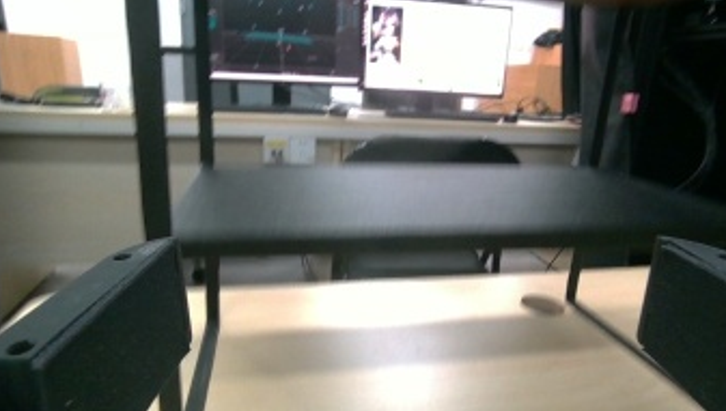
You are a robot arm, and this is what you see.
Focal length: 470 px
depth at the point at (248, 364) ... 0.40m
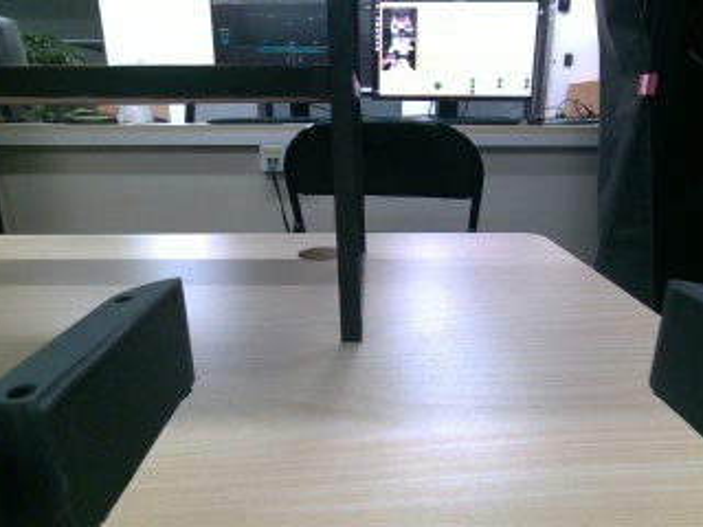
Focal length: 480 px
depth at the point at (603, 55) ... 1.27m
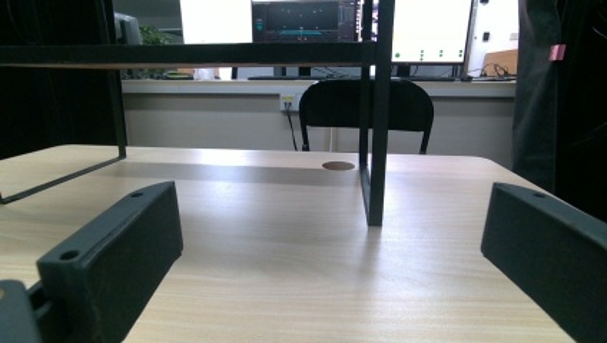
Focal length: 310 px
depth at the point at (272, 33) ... 1.81m
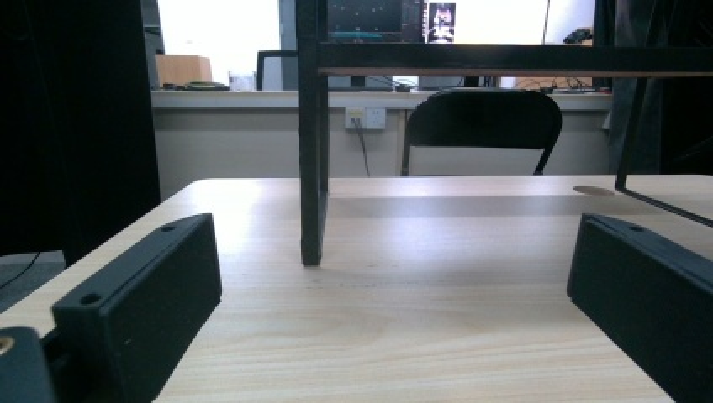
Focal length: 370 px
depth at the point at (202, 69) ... 3.45m
